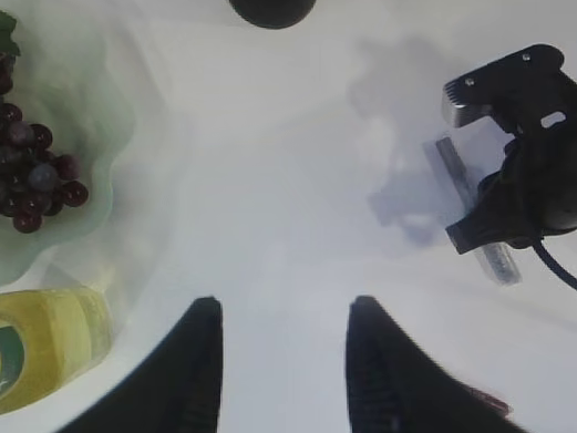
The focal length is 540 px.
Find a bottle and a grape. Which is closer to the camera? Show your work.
Bottle: pixel (4, 350), depth ≈ 25.1 cm
Grape: pixel (42, 176), depth ≈ 35.9 cm
Depths: 25.1 < 35.9
Answer: bottle
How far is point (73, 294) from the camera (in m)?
0.357
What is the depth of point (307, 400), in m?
0.419
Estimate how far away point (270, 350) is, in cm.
42.3
